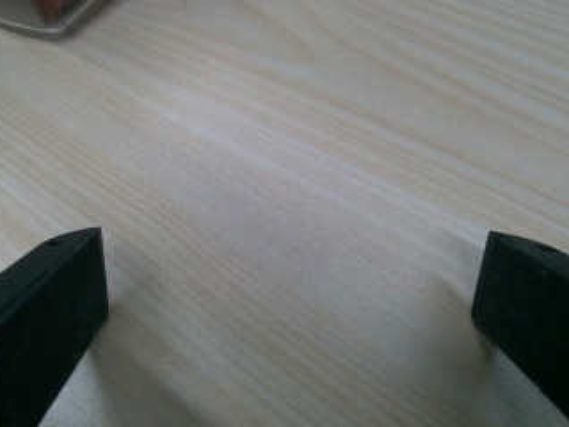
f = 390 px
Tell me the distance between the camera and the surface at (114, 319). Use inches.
3.6
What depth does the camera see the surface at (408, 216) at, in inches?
4.4
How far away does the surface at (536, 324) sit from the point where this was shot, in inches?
2.8
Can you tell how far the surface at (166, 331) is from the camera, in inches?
3.6
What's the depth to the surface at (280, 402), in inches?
3.4
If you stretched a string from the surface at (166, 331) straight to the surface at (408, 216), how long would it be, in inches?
2.8
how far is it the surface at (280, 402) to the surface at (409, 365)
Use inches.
1.3
